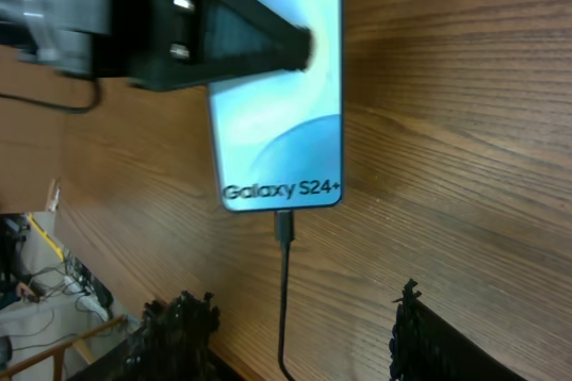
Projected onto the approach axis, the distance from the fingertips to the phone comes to 12.8 cm.
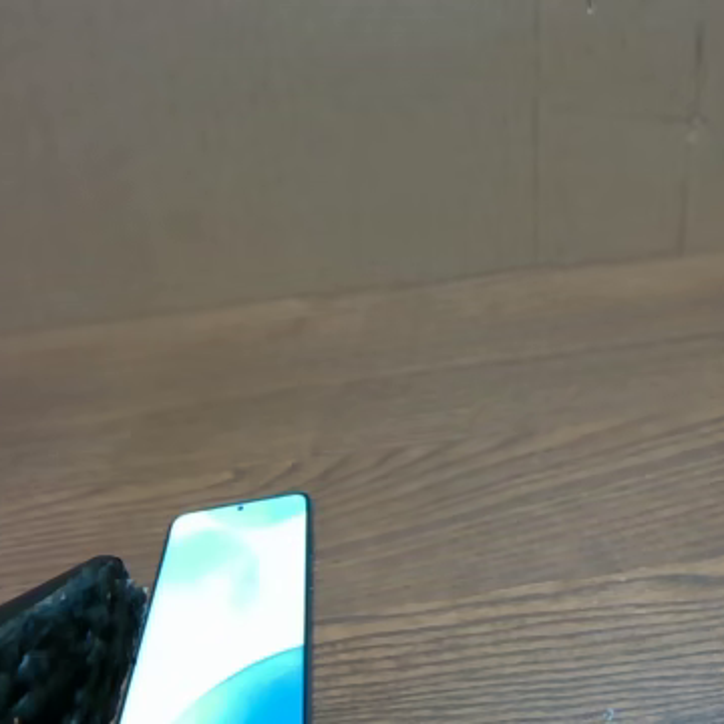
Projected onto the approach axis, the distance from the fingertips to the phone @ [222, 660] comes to 12.2 cm.
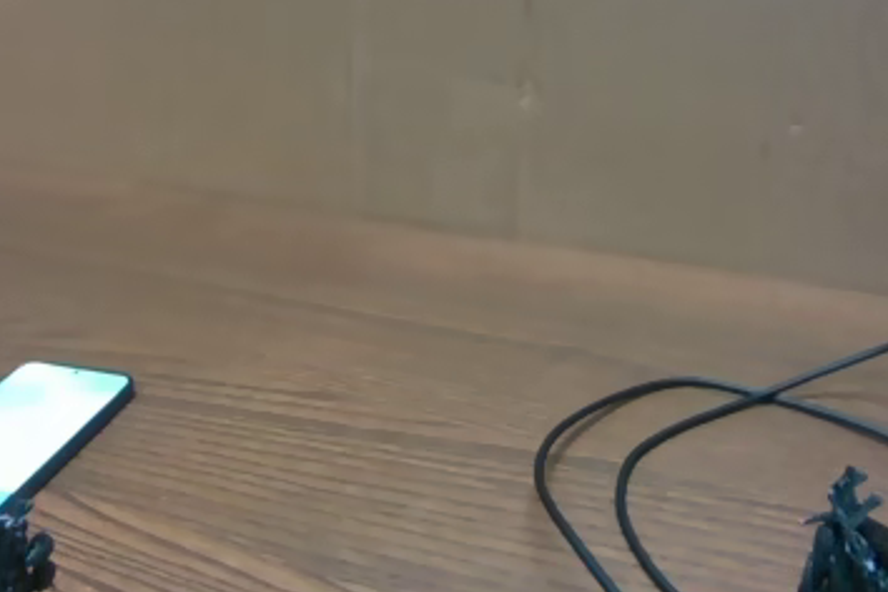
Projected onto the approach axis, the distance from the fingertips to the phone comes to 25.4 cm.
